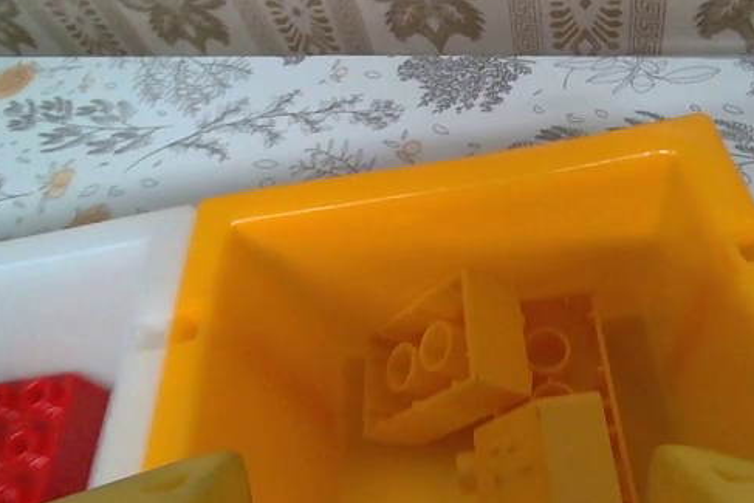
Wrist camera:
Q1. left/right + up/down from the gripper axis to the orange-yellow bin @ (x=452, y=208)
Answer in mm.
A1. Shift 2 millimeters right and 22 millimeters up.

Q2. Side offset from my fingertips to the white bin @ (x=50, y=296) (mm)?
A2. Just about 104 millimeters left.

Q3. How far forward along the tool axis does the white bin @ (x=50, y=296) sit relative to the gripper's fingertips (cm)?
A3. 6.9 centimeters or so.

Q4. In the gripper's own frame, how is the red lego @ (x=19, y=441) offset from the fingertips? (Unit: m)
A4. Shift 0.133 meters left, 0.063 meters down and 0.076 meters forward.

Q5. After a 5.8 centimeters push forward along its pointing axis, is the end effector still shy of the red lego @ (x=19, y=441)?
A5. Yes.

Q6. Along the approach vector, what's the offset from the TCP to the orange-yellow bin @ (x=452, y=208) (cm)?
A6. 5.8 centimeters or so.

